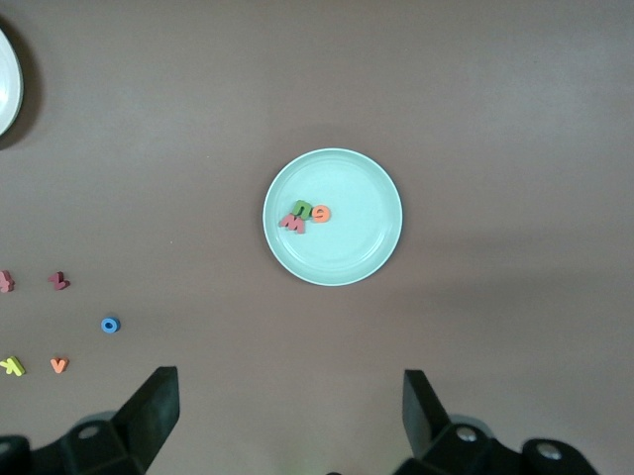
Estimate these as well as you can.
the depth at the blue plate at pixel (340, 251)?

It's 57.9cm away.

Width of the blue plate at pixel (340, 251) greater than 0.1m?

yes

